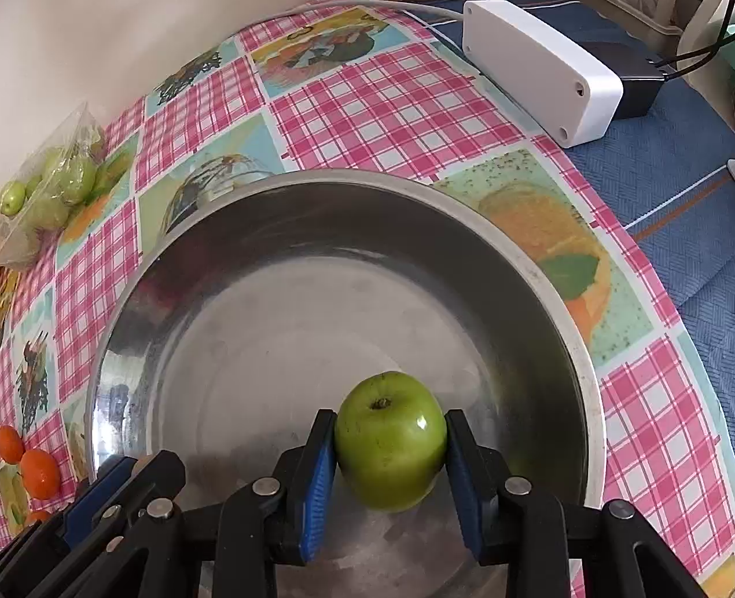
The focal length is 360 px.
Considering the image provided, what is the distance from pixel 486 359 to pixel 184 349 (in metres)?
0.151

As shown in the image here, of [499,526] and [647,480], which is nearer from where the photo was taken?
[499,526]

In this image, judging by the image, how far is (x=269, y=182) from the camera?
6.01 inches

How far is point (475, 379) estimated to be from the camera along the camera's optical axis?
134 mm

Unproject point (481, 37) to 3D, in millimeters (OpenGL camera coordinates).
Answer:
(69, 171, -175)

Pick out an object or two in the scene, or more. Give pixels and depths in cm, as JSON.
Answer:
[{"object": "white box", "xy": [538, 69], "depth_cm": 14.7}]

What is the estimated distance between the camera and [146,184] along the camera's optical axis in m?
0.231

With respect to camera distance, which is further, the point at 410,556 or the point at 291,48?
the point at 291,48

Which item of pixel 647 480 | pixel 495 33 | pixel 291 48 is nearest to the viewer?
pixel 647 480

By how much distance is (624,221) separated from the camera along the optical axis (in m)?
0.142

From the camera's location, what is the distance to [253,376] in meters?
0.159

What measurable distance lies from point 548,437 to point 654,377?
64 mm

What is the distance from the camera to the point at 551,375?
4.24 inches

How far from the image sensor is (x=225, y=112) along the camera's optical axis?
0.234 meters

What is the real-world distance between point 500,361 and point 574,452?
0.154 feet

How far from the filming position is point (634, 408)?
114 mm

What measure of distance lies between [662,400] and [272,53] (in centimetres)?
37.1

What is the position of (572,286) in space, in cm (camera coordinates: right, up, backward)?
(9.1, 0.7, -13.9)
